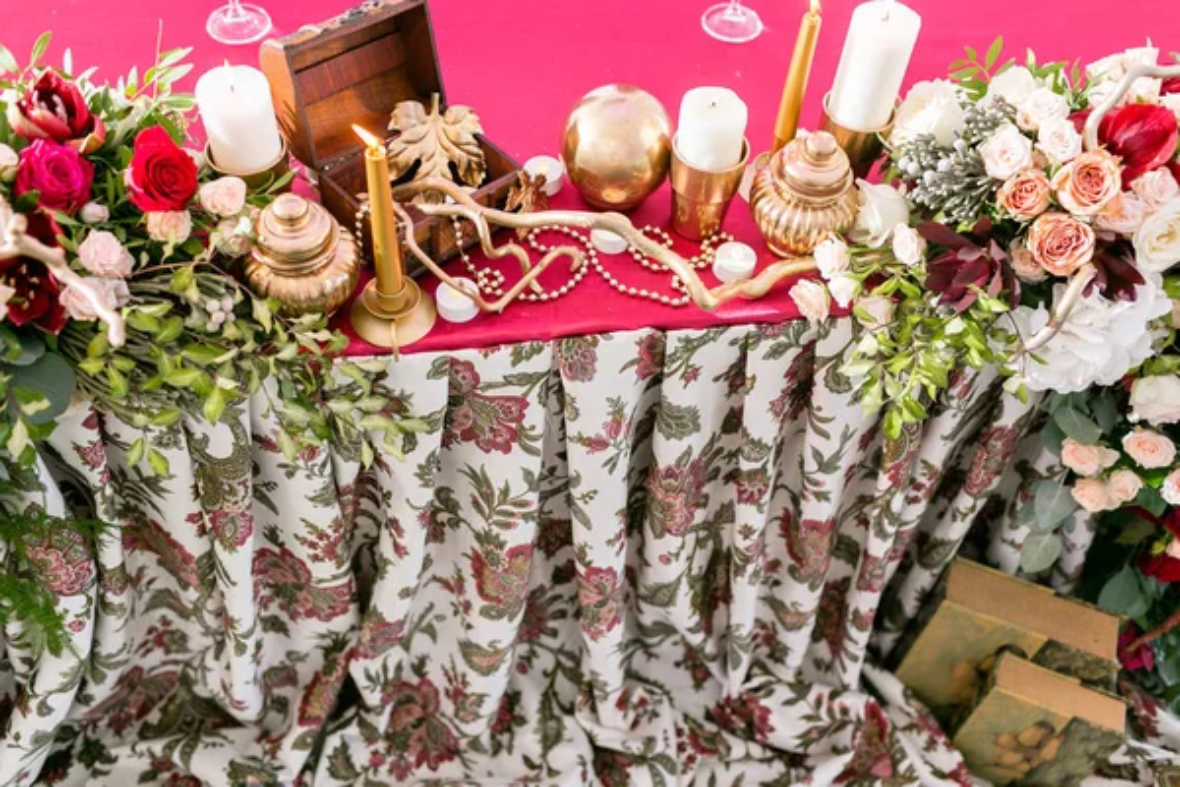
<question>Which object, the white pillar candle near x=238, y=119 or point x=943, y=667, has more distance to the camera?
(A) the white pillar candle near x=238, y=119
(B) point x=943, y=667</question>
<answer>B</answer>
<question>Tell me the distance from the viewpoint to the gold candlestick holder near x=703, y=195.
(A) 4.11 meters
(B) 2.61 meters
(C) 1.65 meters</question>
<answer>C</answer>
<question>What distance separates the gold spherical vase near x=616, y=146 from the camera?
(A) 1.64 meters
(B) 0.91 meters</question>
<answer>A</answer>
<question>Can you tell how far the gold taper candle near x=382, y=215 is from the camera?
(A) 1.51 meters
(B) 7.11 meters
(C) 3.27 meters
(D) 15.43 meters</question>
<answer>A</answer>
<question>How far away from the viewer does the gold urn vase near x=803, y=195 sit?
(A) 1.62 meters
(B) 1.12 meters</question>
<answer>A</answer>
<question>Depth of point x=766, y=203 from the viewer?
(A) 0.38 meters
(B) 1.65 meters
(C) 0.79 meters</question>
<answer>B</answer>
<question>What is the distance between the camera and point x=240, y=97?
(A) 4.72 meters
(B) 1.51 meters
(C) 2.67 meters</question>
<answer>B</answer>
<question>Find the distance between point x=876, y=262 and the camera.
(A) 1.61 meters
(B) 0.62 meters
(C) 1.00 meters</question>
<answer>A</answer>
